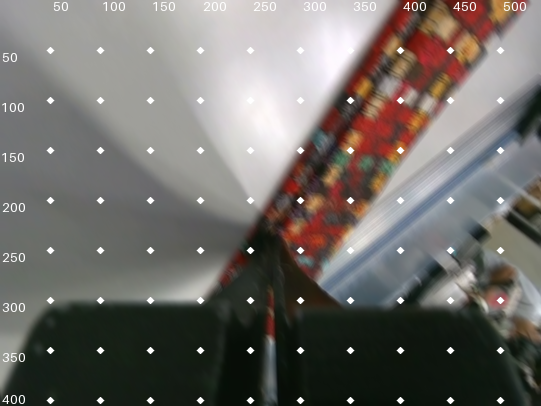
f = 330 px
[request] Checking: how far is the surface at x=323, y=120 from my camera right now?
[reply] 11.0 centimeters
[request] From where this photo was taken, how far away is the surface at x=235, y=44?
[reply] 6.9 centimeters
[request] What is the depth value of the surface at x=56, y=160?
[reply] 6.3 centimeters
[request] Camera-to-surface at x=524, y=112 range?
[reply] 25.7 centimeters
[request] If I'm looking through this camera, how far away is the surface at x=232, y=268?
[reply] 14.2 centimeters
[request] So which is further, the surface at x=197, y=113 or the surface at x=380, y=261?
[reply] The surface at x=380, y=261
